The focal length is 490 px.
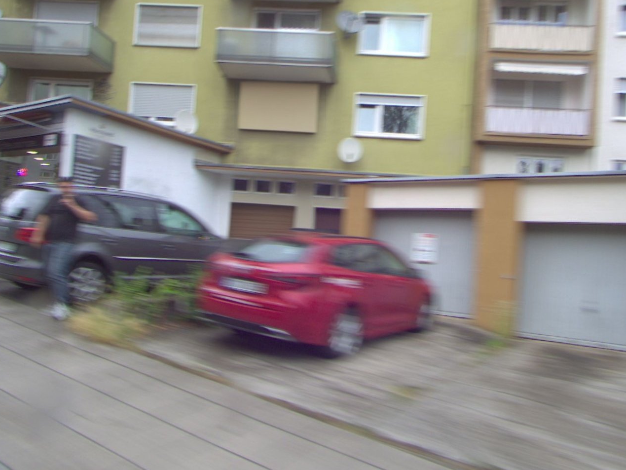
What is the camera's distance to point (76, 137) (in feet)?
42.7

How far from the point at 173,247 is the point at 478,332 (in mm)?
5435

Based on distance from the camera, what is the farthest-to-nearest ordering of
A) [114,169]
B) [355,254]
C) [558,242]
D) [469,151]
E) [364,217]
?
[469,151]
[114,169]
[364,217]
[558,242]
[355,254]

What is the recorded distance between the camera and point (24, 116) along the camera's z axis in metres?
13.7

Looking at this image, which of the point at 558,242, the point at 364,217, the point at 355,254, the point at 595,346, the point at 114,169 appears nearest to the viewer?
the point at 355,254

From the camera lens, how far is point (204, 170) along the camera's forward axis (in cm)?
1676

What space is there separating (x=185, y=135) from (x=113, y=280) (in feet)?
29.4

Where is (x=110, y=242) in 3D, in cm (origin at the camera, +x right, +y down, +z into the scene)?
(-295, 10, 727)

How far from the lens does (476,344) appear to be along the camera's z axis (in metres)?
7.14

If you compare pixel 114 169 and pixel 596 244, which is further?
pixel 114 169

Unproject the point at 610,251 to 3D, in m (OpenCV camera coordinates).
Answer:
(5.27, 0.28, 8.36)

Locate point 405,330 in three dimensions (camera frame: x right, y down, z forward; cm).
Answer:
(148, 146, 773)

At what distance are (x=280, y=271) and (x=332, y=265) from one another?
644 millimetres

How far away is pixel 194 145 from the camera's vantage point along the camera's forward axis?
1629 cm

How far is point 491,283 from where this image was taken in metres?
9.07

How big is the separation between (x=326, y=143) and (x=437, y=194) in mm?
7634

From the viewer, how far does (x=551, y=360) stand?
268 inches

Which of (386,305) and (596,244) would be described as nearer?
(386,305)

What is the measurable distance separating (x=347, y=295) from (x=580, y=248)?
5413 mm

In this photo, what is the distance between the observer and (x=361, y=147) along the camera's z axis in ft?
54.4

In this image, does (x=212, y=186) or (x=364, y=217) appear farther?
(x=212, y=186)

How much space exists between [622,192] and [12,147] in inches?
616

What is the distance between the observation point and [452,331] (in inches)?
320
